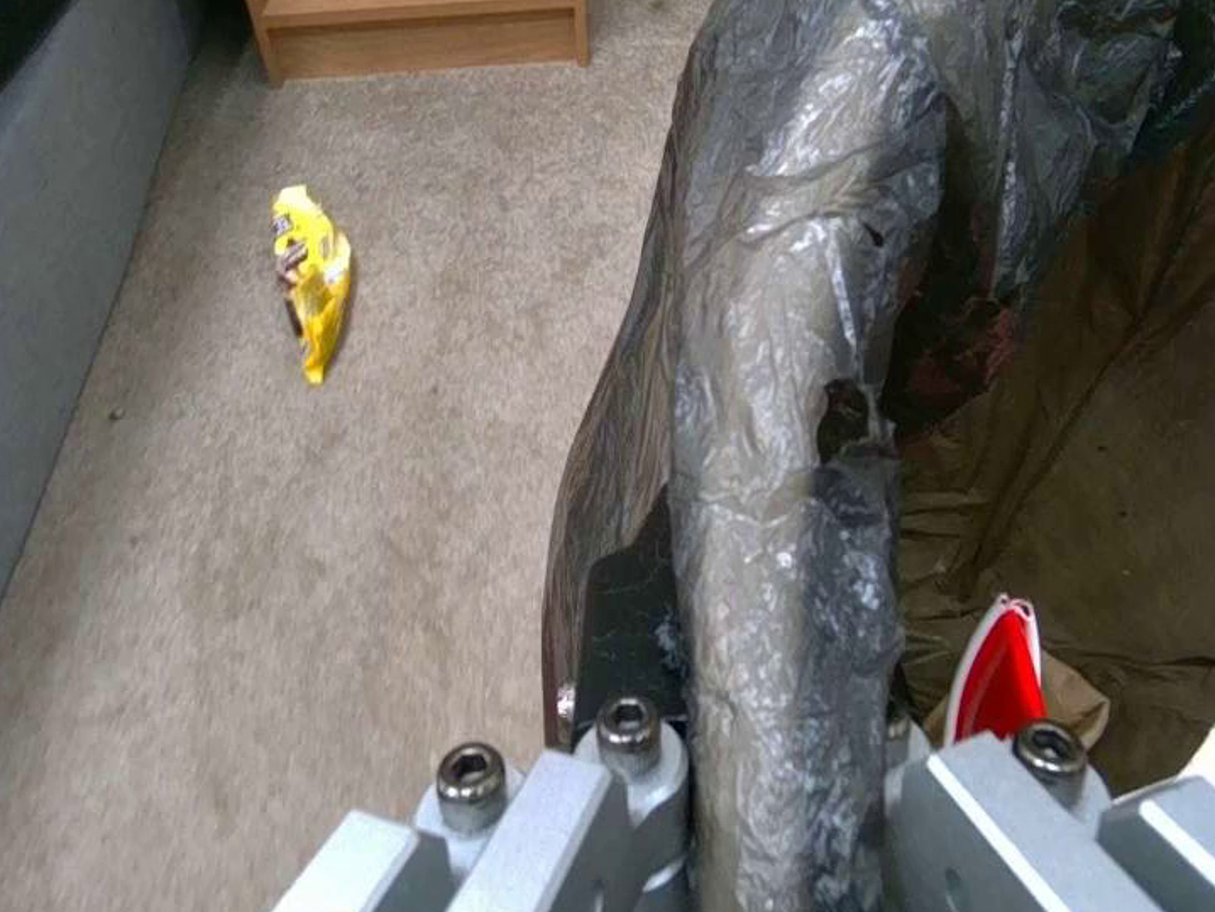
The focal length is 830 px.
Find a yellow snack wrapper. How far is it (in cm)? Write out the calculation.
Location: (312, 251)
Edge pixels: (300, 184), (329, 360)
Apparent size = √((329 − 300)² + (360 − 184)²) = 178 px
True size ≈ 17.6 cm
Depth = focal length × true size / apparent size = 830 × 17.6 / 178 = 82.1 cm
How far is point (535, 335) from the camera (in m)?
0.771
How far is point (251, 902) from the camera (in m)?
0.510
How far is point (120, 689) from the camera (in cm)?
58.9
